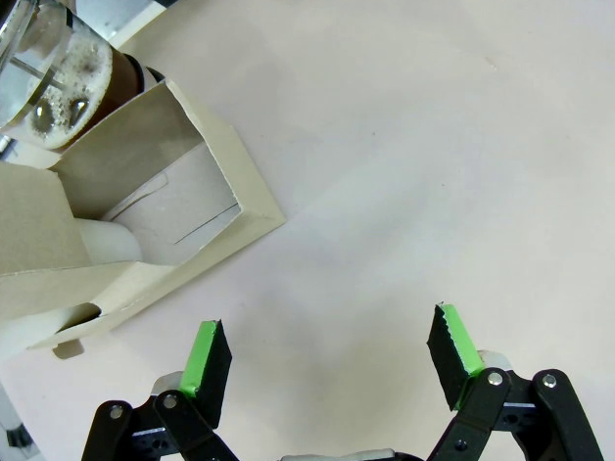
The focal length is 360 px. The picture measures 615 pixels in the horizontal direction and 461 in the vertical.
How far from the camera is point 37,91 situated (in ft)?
0.48

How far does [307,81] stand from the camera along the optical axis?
0.821 feet

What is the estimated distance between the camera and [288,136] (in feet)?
0.82

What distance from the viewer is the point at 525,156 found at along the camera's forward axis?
224mm

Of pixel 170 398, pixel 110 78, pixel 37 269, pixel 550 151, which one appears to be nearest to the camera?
pixel 170 398

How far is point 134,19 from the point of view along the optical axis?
1352 mm

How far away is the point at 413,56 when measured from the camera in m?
0.24

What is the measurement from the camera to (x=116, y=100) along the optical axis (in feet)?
0.65

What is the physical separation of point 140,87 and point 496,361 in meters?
0.26

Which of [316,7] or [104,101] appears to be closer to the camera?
[104,101]

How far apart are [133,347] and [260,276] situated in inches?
5.05

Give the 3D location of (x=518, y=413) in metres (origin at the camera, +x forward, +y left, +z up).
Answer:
(0.078, -0.060, -0.052)

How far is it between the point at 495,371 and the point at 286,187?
0.619 feet

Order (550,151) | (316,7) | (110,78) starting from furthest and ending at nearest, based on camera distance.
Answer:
(316,7), (550,151), (110,78)

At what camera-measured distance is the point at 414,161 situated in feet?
0.77

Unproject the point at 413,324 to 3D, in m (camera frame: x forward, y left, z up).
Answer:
(0.229, -0.072, -0.064)

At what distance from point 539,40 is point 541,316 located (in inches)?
8.92

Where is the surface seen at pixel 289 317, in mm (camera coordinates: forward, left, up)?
(241, 13, -60)

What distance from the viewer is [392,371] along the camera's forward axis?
22.9cm

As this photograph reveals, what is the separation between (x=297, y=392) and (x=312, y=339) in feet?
0.14

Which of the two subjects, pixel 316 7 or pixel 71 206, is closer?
pixel 71 206

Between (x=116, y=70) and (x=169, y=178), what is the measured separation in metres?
0.10
